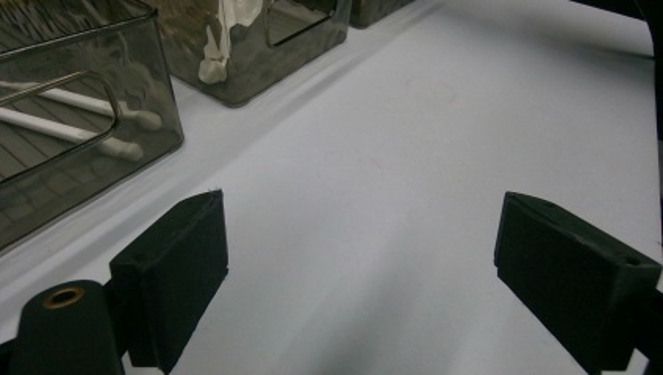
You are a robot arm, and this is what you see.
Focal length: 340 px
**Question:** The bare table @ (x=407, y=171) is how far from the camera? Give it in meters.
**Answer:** 0.21 m.

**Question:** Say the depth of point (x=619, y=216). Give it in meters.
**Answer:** 0.21 m.

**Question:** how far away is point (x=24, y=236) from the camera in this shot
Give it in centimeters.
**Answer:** 15 cm.

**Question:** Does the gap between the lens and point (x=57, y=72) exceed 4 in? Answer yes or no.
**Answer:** Yes.

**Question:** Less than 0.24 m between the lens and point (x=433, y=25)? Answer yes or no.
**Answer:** No.

